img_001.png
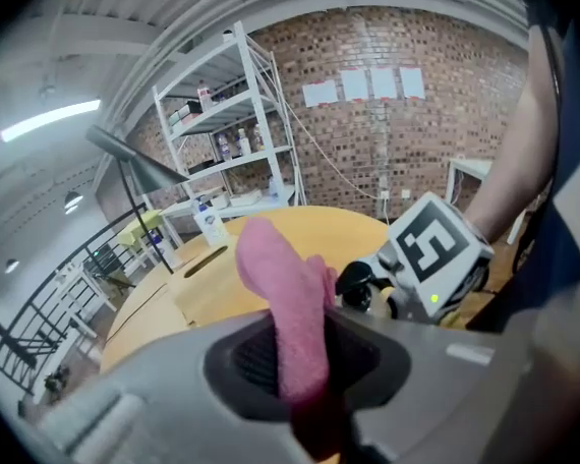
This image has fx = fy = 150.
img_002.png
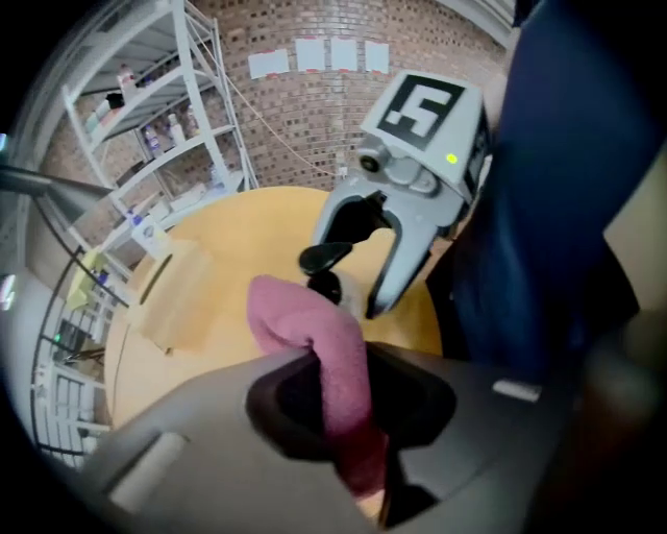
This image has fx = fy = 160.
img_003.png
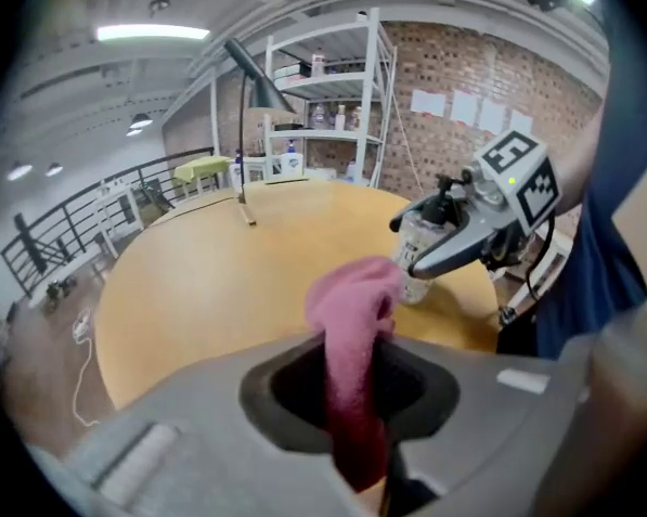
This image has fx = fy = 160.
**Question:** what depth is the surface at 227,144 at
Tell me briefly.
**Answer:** Approximately 233.3 cm.

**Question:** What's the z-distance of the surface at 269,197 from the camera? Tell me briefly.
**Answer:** About 36.6 cm from the camera.

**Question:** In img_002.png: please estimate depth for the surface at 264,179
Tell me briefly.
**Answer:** 130.5 cm from the camera.

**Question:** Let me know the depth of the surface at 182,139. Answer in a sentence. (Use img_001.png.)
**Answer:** That's 159.4 cm.

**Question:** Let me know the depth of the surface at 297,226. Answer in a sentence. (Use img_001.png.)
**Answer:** It's about 55.0 cm away.

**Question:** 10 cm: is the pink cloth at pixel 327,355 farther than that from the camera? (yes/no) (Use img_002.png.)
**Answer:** No

